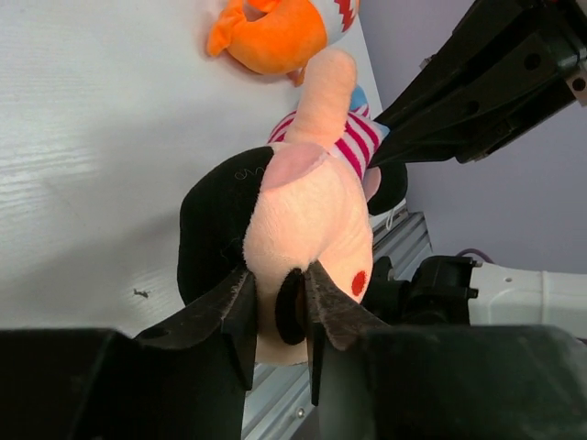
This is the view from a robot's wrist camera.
(1) closer one? the point at 23,217 / the point at 505,78
Solution: the point at 505,78
(2) Camera-to-point at 144,106 range?
Solution: 28.0 centimetres
(3) nearer the camera? the point at 140,218 or the point at 396,62
Solution: the point at 140,218
